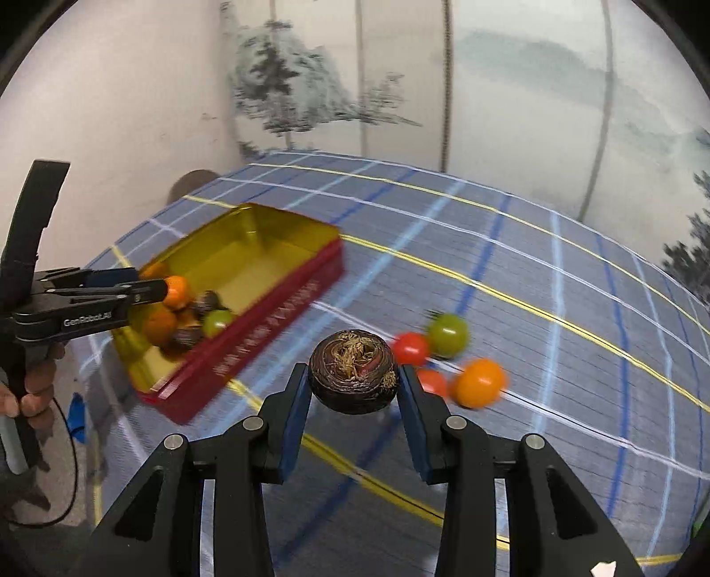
the dark brown round fruit seen at (353, 377) is the destination; in depth from the camera, the green tomato seen at (447, 333) goes closer
toward the dark brown round fruit seen at (353, 377), the camera-relative depth direction for the orange tomato seen at (432, 381): closer
